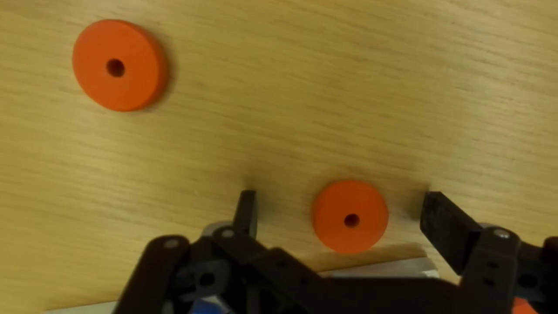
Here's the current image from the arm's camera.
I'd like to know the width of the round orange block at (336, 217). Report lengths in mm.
Approx. 37 millimetres.
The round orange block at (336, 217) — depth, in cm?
Approx. 15.4 centimetres.
